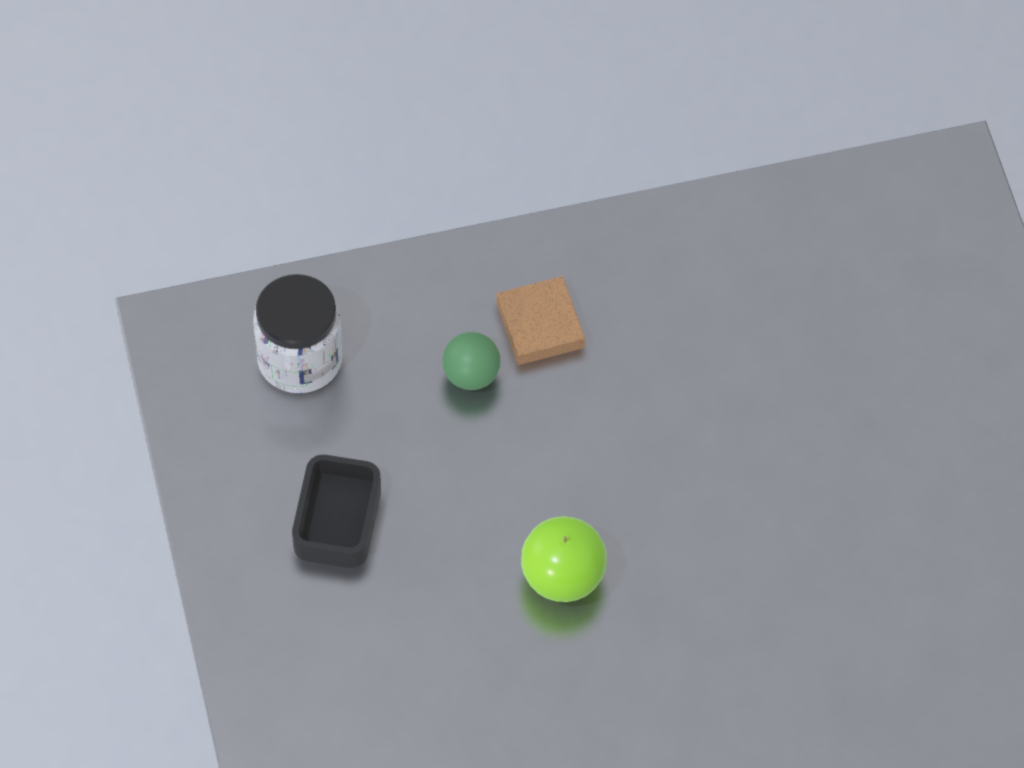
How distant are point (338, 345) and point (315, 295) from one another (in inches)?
2.38

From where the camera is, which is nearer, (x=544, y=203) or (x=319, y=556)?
(x=319, y=556)

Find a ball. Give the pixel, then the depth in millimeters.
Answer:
(471, 360), 3519 millimeters

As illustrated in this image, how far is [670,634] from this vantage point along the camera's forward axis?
11.287 feet

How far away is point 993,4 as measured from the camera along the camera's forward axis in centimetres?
482.3

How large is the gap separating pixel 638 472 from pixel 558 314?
0.182 meters

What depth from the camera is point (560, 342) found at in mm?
3567

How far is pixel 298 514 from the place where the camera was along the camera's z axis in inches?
136.29

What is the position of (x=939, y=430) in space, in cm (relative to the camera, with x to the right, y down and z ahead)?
(41.5, 4.5, 354.8)

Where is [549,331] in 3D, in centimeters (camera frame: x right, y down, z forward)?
(3.7, -5.1, 357.3)

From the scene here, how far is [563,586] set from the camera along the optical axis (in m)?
3.404

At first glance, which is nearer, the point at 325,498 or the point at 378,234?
the point at 325,498

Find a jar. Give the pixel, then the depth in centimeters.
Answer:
[297,333], 347.7 centimeters

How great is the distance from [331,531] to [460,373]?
198 millimetres

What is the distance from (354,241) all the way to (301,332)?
1.168 metres

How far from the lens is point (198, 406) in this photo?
11.655 feet

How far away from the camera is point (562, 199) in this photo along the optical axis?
15.326 ft

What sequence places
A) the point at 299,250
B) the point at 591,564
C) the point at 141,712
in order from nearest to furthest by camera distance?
the point at 591,564
the point at 141,712
the point at 299,250

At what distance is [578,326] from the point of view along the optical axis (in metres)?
3.576
